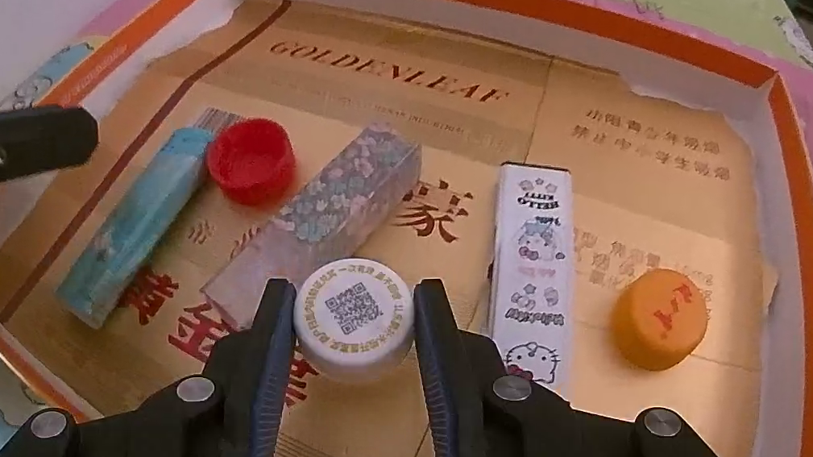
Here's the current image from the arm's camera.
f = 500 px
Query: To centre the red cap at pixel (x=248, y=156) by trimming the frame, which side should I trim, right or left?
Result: right
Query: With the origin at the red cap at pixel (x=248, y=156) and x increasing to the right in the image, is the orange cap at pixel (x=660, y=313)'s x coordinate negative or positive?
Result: positive
